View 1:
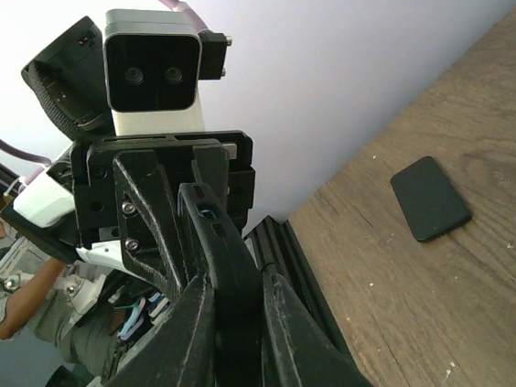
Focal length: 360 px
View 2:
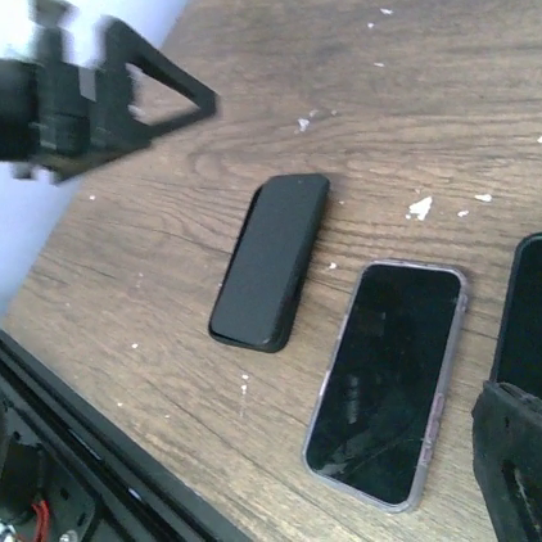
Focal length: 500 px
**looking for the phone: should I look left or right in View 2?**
right

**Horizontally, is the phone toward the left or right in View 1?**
right

